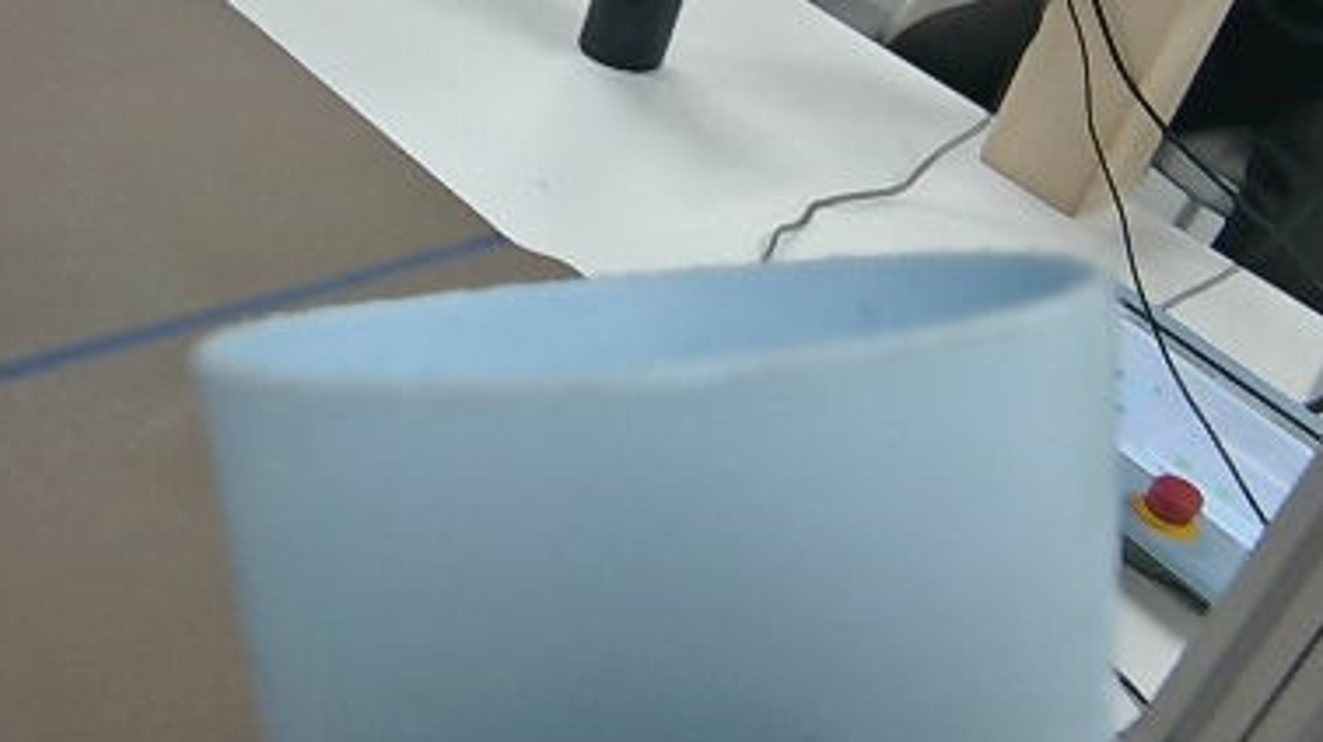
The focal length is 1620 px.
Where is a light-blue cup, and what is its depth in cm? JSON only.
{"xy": [677, 600], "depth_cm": 11.4}
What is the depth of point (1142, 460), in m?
0.93
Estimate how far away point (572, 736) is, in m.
0.12
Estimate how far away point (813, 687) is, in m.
0.12
